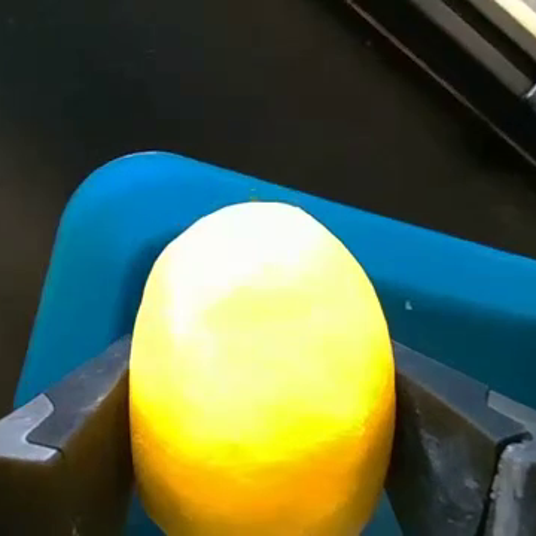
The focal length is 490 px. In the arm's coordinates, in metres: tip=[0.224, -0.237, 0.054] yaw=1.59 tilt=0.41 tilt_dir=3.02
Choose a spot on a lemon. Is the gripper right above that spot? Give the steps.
Lemon: pixel (259, 371)
Going straight down, the gripper lands at: (260, 351)
Gap right in the image ≈ -0.005 m
Gap up in the image ≈ 0.000 m
Image right, in the arm's axes = (cos(yaw), sin(yaw)) = (cos(1.59), sin(1.59)) = (-0.019, 1.000)
Image up, in the arm's axes = (-sin(yaw), cos(yaw)) = (-1.000, -0.019)
Move = gap right × image right + gap up × image up = -0.005 × (-0.019, 1.000) + 0.000 × (-1.000, -0.019) = (0.000, -0.005) m
Target = tip + move = (0.224, -0.237) + (0.000, -0.005) = (0.224, -0.242) m
Distance to move = √(0.000² + (-0.005)²) = 0.005 m
Lined up (within 0.02 m)? 0.005 < 0.02, so yes
